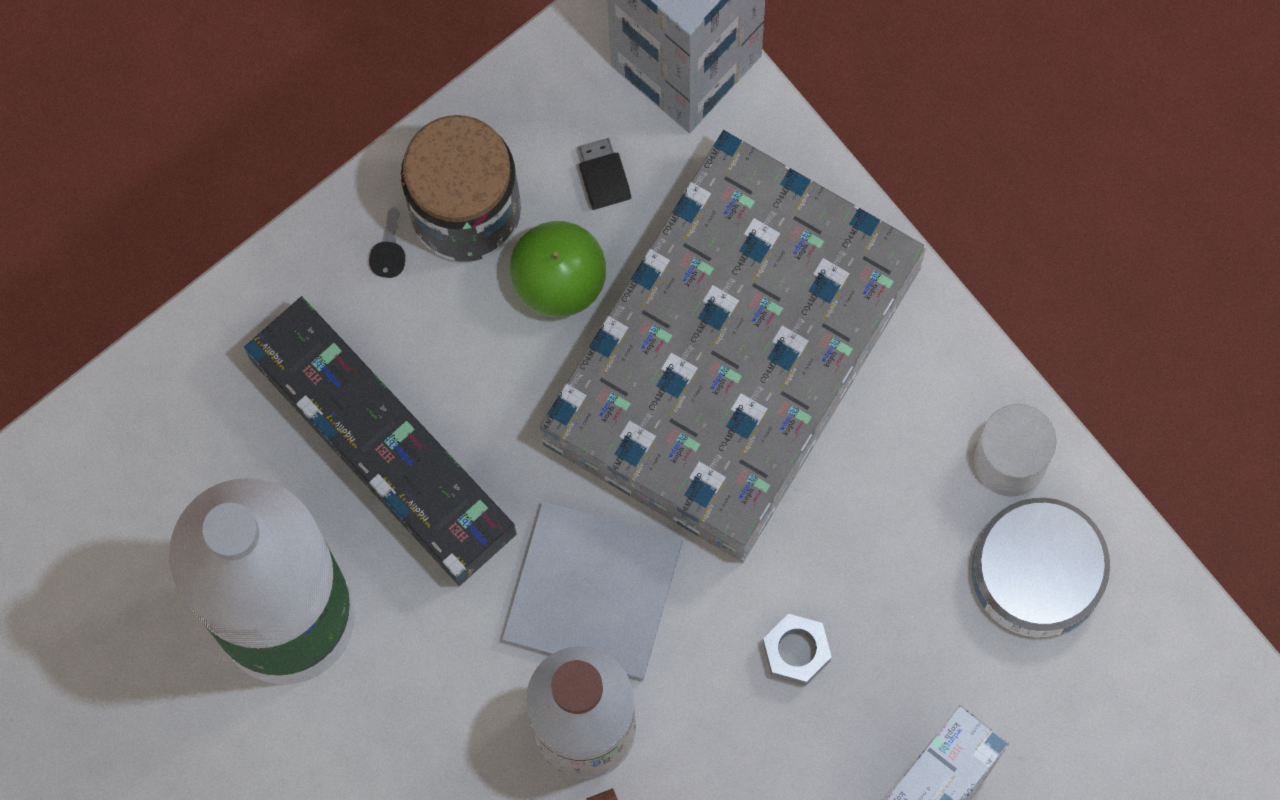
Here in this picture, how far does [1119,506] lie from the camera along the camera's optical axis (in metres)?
2.481

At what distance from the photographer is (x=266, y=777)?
245.1 centimetres

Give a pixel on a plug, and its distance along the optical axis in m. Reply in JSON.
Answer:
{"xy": [603, 174], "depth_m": 2.520}

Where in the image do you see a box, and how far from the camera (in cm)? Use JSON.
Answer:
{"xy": [732, 345], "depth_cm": 244.2}

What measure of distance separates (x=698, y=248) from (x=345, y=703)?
1.194 ft

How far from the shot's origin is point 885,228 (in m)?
2.457

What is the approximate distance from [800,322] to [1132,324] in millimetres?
974

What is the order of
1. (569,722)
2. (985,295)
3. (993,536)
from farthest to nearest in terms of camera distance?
1. (985,295)
2. (993,536)
3. (569,722)

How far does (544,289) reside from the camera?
2.462m

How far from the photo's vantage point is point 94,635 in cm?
247.1

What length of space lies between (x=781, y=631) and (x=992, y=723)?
0.146 m

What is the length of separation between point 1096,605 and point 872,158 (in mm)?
1021

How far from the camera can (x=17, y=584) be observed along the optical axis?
8.132ft

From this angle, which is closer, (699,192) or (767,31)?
(699,192)

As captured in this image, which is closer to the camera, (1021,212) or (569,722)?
(569,722)

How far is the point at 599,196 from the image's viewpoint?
2517 mm

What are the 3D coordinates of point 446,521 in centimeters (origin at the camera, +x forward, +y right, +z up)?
(244.4, -12.2, -7.6)

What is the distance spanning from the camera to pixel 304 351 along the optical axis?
8.096 feet

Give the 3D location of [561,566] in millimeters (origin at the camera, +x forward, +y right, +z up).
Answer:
(2467, -50, -106)
